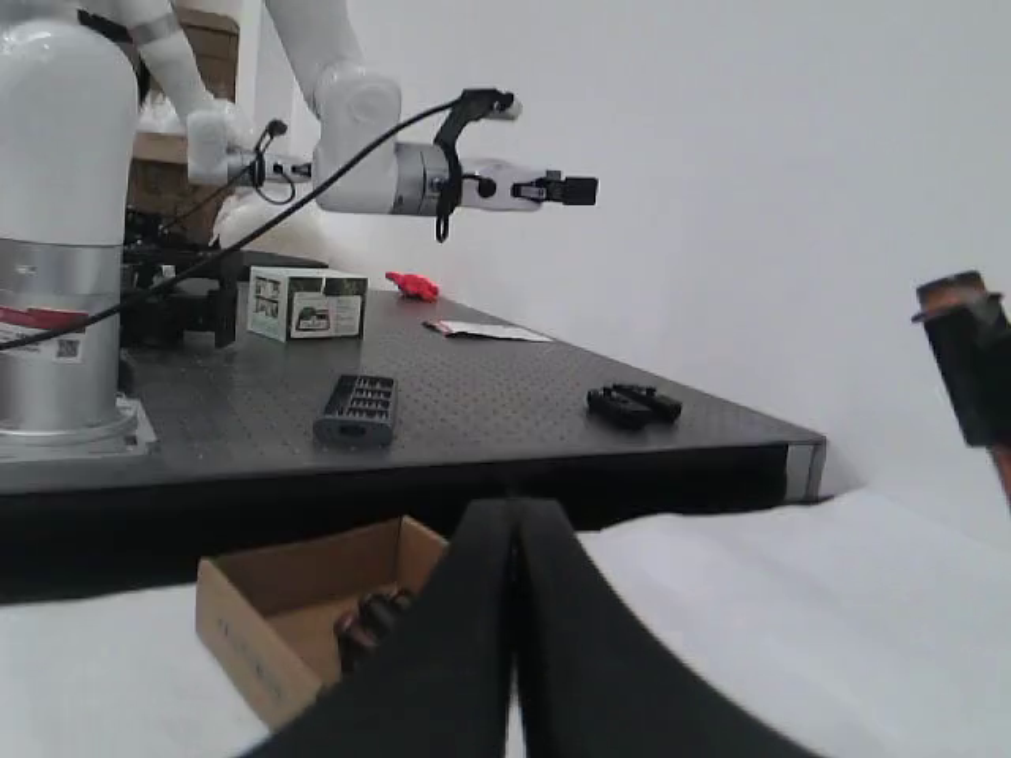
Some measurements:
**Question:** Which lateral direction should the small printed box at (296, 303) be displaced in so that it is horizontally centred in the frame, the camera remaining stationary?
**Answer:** right

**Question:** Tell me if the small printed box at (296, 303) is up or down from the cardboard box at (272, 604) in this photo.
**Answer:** up

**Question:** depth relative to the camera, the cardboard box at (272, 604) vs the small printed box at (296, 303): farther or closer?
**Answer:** closer

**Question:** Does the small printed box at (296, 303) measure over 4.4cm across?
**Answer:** yep

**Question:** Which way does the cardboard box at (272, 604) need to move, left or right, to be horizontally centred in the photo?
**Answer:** right

